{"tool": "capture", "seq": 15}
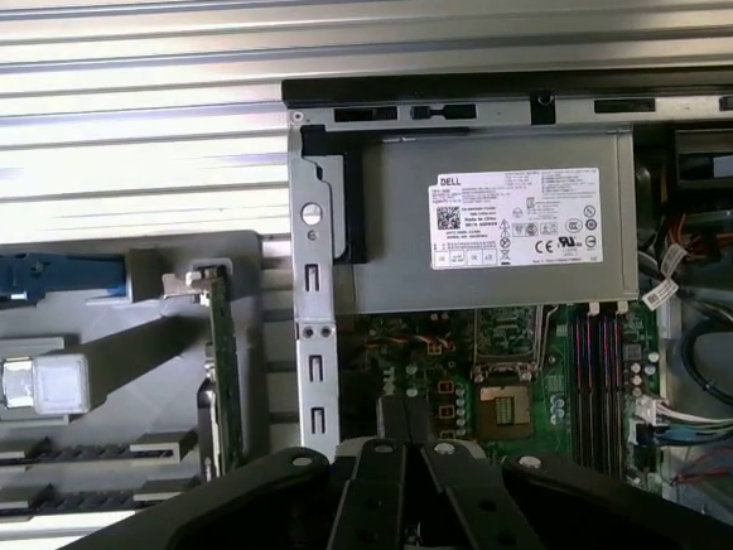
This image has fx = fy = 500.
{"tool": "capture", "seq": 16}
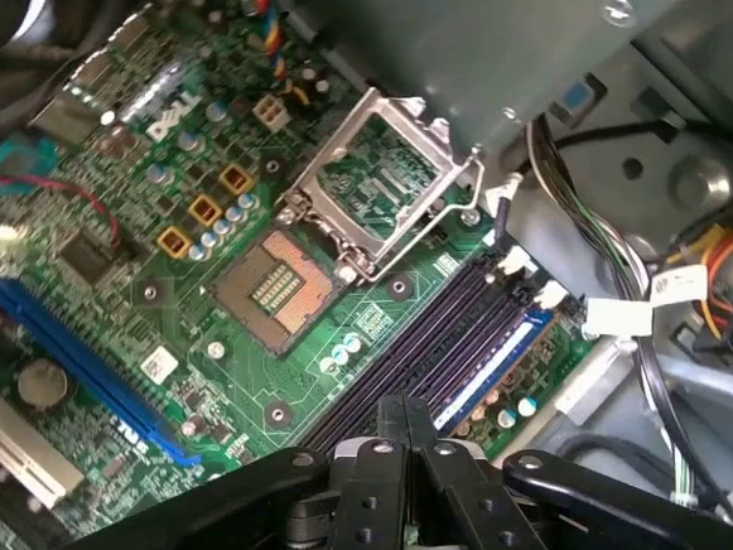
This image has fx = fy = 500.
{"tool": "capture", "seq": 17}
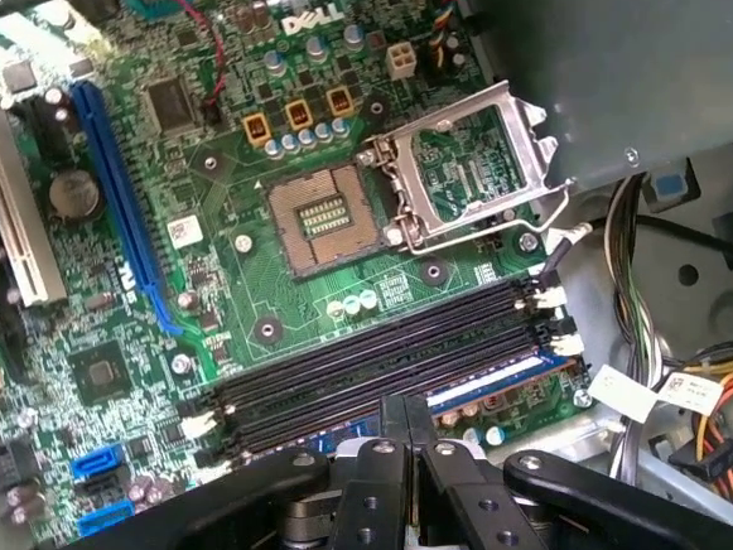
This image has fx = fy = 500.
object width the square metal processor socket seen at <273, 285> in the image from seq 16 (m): 0.041
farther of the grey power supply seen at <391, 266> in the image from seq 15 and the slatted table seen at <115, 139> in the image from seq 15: slatted table
